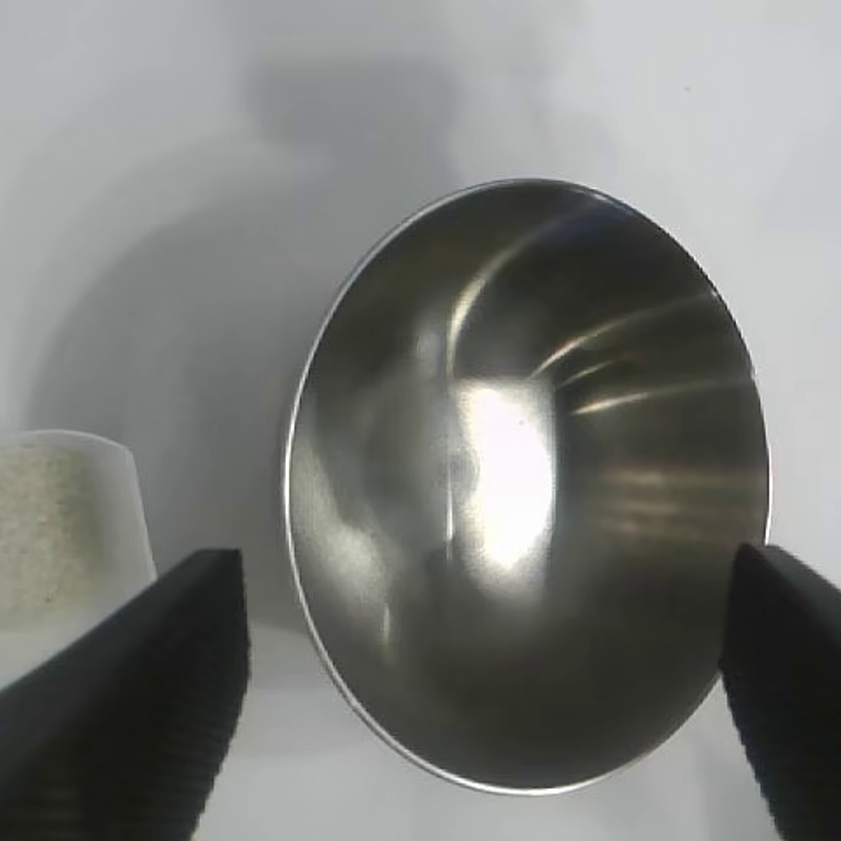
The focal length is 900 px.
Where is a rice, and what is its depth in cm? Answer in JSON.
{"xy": [13, 538], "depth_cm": 32.0}
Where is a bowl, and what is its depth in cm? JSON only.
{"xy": [526, 465], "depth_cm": 42.3}
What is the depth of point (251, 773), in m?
0.366
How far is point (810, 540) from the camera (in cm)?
55.2
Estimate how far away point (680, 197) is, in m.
0.497
